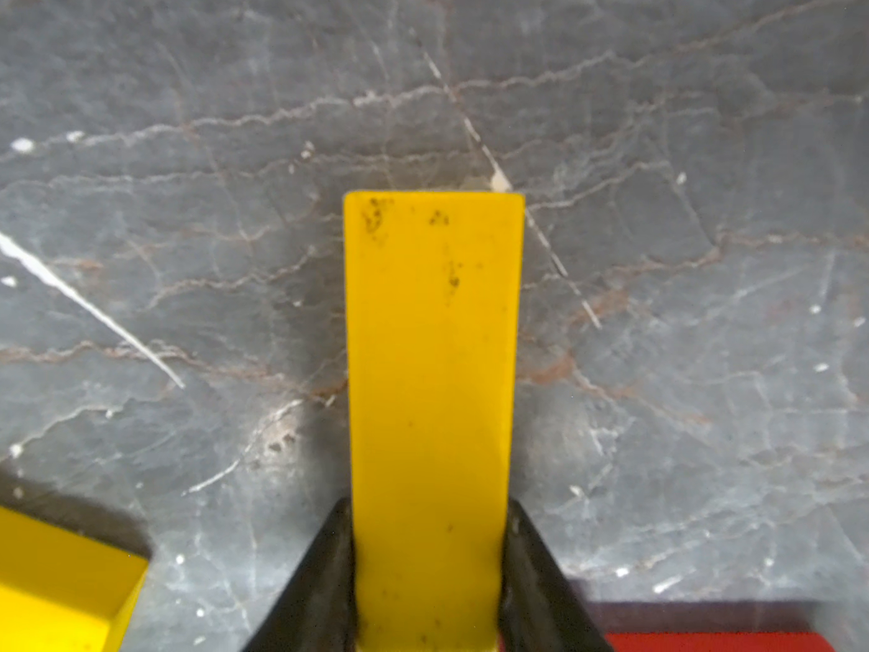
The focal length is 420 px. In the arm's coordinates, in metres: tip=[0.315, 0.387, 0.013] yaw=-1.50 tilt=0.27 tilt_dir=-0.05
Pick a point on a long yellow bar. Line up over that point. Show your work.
Long yellow bar: at (432, 324)
Where the gripper would land: (442, 517)
Gap right in the image ≈ -0.003 m
Gap up in the image ≈ 0.047 m
Image right, in the arm's axes = (cos(yaw), sin(yaw)) = (cos(-1.50), sin(-1.50)) = (0.071, -0.997)
Image up, in the arm's axes = (-sin(yaw), cos(yaw)) = (0.997, 0.071)
Move = gap right · image right + gap up · image up = -0.003 · (0.071, -0.997) + 0.047 · (0.997, 0.071) = (0.047, 0.006) m
Target = tip + move = (0.315, 0.387) + (0.047, 0.006) = (0.362, 0.393) m
Length of the move = √(0.047² + 0.006²) = 0.047 m
Lined up already (within 0.02 m)? 0.047 ≥ 0.02, so no
